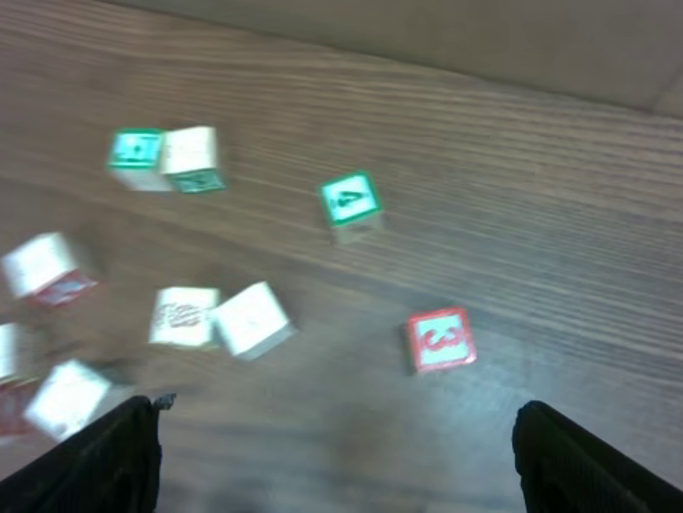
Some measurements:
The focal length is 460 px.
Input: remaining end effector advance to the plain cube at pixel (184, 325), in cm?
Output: ~14.2 centimetres
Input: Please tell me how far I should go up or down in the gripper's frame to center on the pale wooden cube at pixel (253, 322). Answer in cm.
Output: Down 6.6 centimetres
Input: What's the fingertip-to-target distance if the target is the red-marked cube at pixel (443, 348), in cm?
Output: ~14.9 centimetres
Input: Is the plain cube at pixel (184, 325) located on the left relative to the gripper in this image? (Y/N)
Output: Y
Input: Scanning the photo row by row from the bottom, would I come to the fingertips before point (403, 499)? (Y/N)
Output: N
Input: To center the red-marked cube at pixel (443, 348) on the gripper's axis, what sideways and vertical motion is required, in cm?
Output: Right 4.7 centimetres; down 7.0 centimetres
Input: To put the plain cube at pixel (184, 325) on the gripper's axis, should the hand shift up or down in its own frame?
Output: Down
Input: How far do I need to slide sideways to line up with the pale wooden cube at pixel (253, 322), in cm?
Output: Left 5.2 centimetres
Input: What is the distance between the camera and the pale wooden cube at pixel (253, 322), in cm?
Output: ~25.0 centimetres
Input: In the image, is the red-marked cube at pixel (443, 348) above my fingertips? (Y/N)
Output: Y
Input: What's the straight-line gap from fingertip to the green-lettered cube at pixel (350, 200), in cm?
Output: ~18.4 centimetres
